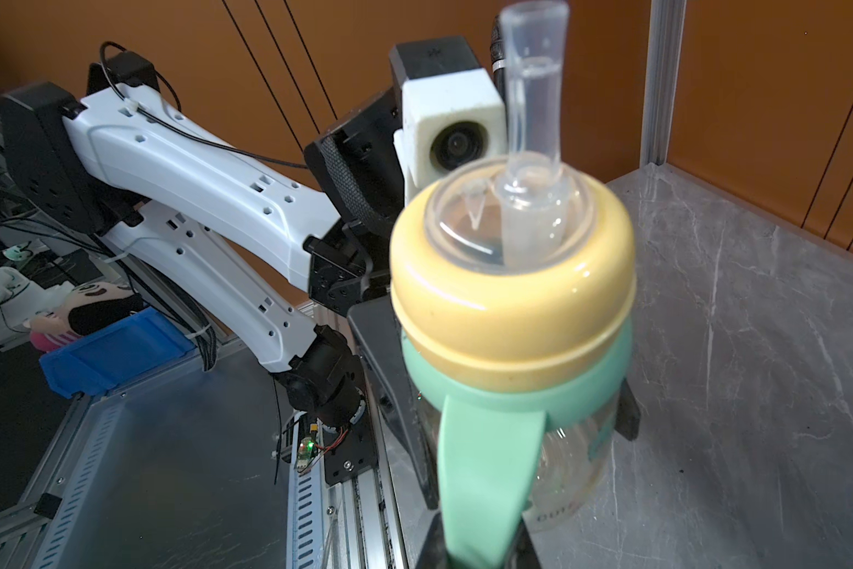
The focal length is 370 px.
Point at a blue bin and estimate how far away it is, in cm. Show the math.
Position in the image: (97, 363)
Edges: (104, 328), (128, 380)
Span in the image = √((128 - 104)² + (380 - 328)²) = 57 px
Physical span ≈ 11.0 cm
Distance from the camera = focal length · physical span / span in the image = 370 · 11.0 / 57 = 71.4 cm
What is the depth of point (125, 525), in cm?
51.8
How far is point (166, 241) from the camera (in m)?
0.332
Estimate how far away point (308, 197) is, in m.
0.299
